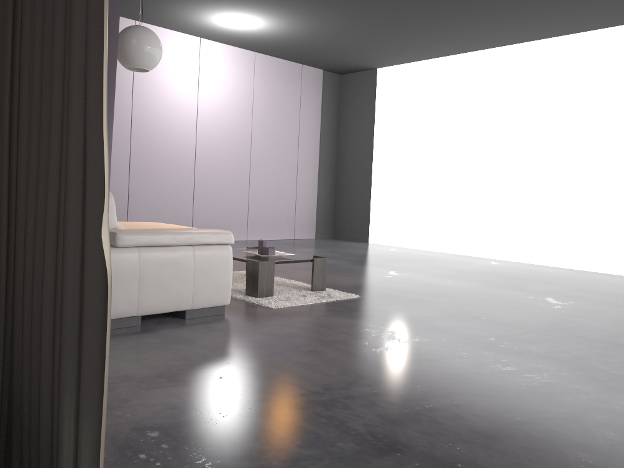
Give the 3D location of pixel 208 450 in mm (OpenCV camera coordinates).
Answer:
(-313, 654, 1700)

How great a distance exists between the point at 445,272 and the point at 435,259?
51.2 inches

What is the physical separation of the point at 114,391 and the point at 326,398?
81 centimetres

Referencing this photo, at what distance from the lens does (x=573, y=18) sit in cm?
636

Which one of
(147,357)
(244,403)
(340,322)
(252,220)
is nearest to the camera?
(244,403)

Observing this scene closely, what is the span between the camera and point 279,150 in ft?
29.8

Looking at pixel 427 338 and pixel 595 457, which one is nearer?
pixel 595 457

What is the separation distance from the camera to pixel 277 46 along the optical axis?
8211 mm

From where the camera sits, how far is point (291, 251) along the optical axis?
7534mm

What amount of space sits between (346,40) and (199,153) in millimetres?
2684

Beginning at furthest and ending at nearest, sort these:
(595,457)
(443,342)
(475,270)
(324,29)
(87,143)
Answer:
(324,29)
(475,270)
(443,342)
(595,457)
(87,143)

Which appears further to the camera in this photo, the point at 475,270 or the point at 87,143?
the point at 475,270

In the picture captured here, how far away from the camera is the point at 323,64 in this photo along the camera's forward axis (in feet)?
30.3

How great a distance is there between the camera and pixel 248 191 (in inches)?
345

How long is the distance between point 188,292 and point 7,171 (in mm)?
1965

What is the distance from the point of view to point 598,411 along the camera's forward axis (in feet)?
7.16

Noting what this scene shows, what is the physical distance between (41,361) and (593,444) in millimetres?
1723

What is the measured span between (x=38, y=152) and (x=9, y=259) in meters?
0.39

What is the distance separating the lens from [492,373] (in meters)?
2.59

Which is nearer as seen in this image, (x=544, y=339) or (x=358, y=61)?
(x=544, y=339)

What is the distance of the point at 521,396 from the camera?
231 cm

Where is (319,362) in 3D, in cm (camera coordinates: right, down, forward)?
(3, 60, 263)

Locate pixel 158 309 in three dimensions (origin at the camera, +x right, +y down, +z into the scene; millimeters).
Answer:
(-882, 430, 3182)
